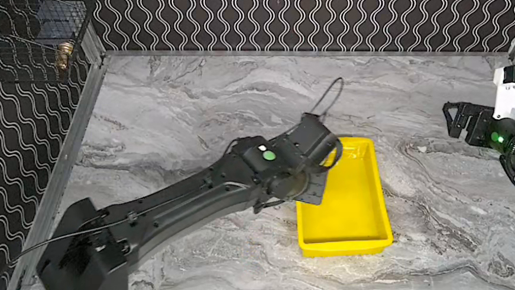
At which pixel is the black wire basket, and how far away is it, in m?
(33, 26), 0.940 m
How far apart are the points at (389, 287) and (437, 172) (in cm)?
29.2
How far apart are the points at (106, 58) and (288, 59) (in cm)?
51.3
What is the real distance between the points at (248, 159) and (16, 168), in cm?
62.5
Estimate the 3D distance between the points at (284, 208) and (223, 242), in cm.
14.5
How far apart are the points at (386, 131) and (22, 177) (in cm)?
81.8
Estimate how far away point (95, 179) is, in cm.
98.8
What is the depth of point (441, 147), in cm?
104.0
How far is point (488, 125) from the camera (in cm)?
73.7
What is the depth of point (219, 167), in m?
0.548
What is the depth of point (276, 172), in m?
0.566
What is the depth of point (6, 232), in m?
0.877
